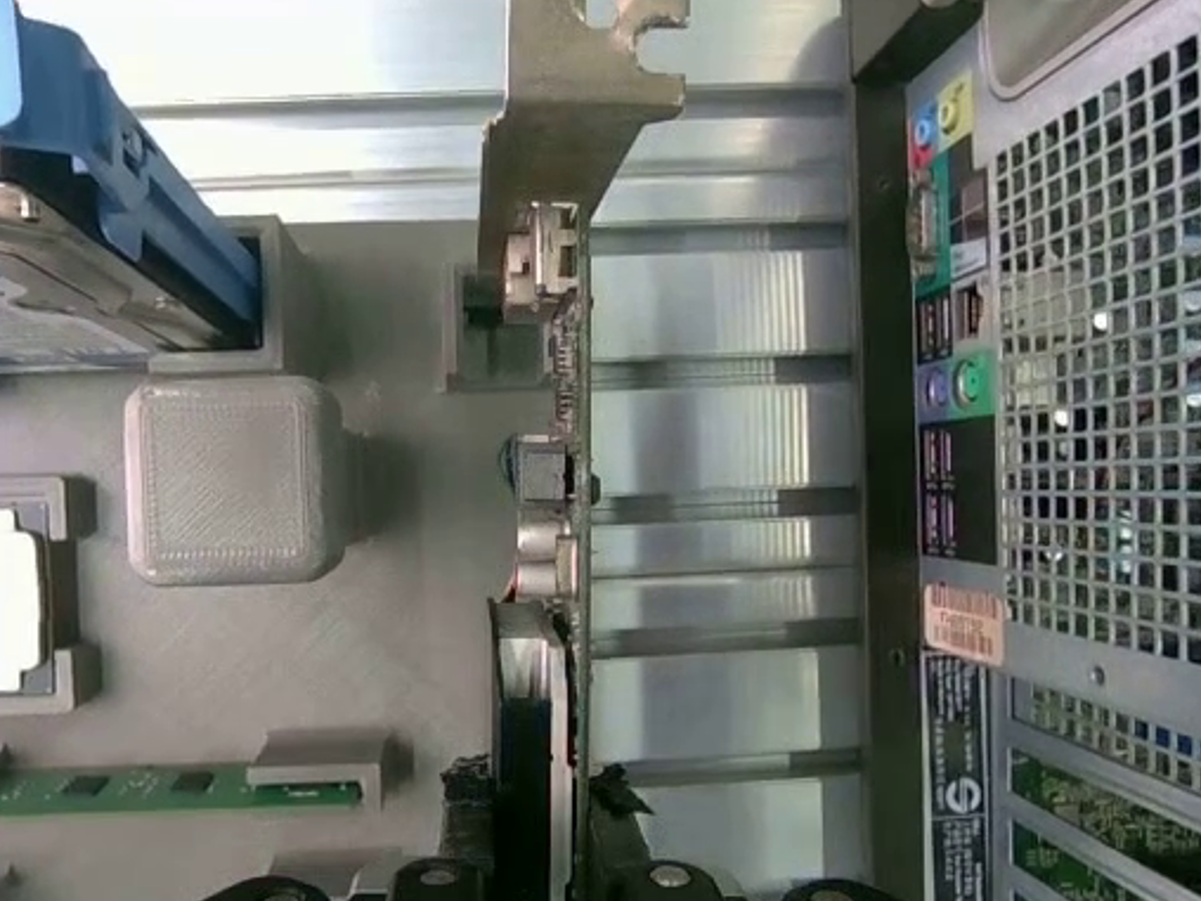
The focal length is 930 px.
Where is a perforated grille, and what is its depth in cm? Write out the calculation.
Position in the image: (1124, 202)
Endpoints: (1122, 81), (1122, 644)
Span in pixels = 644 - 81 = 563 px
Real span ~ 10.9 cm
Depth = focal length * real span / span in pixels = 930 * 10.9 / 563 = 18.0 cm
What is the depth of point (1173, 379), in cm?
16.9
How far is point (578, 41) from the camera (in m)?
0.112
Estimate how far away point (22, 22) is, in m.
0.107
